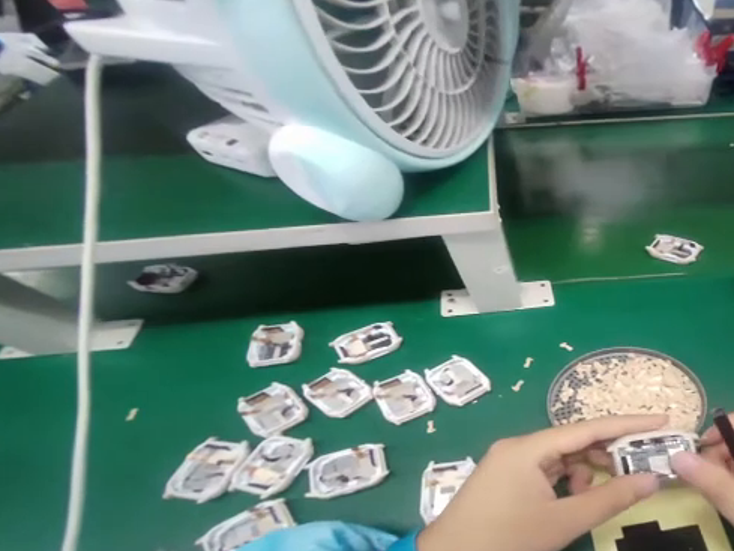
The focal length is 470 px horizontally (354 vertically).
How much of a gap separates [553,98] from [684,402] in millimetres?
581

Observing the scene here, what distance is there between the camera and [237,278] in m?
0.597

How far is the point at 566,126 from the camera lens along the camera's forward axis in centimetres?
67.2

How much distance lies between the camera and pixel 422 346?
427 mm

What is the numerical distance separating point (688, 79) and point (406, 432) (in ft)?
2.262

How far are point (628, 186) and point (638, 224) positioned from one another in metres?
0.089

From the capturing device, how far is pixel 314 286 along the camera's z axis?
56.3cm

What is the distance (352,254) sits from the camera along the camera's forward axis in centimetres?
57.9

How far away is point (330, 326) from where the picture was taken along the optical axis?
0.487 meters

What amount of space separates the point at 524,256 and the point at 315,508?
0.621 meters

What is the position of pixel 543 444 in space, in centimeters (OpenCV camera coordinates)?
(7.9, 11.3, 22.1)

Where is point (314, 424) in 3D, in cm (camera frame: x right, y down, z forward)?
(-3.9, 14.8, 39.4)

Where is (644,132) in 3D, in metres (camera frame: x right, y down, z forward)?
(0.385, -0.299, 0.647)

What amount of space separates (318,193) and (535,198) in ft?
1.819

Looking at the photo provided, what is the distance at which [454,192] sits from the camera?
331 millimetres

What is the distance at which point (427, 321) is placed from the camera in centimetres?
46.6

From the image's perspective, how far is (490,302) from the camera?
399 millimetres
